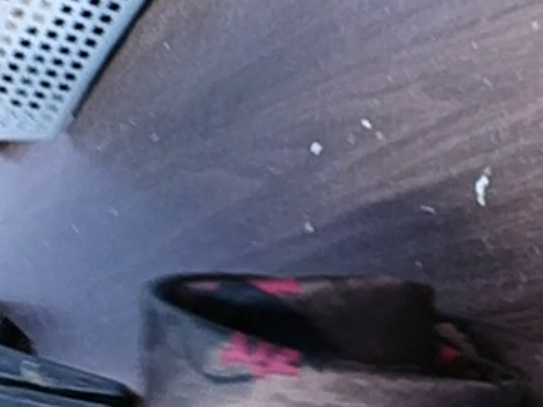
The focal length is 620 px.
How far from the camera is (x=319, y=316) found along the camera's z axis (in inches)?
4.05

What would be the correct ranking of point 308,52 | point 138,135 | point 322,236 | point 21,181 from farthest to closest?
point 21,181 → point 138,135 → point 308,52 → point 322,236

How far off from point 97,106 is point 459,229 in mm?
311

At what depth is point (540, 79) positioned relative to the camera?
13.3 centimetres

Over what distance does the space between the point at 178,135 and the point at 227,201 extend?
0.07 m

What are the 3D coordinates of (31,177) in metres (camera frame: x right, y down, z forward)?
(-0.207, -0.024, 0.510)

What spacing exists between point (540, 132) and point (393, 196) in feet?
0.15

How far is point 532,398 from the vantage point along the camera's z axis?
3.79 inches

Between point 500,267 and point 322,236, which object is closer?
point 500,267

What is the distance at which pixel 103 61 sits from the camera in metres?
0.41

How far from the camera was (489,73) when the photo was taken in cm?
14.6

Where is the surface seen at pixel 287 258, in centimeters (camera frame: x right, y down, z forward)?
(0.5, 1.7, 19.0)

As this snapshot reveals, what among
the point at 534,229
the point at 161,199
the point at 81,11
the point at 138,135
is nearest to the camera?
the point at 534,229

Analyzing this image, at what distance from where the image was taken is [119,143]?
1.119 feet

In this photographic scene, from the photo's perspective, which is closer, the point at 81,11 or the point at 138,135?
the point at 138,135

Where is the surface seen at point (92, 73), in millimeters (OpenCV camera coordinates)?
(-123, -88, 407)

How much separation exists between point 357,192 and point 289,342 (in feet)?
0.25

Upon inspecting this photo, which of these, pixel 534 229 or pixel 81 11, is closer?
pixel 534 229

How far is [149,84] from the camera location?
1.090 feet

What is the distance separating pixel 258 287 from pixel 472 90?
7.9 cm

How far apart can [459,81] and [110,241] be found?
8.37 inches

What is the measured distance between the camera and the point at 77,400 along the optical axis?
0.369 ft

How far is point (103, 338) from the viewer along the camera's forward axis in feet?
0.96
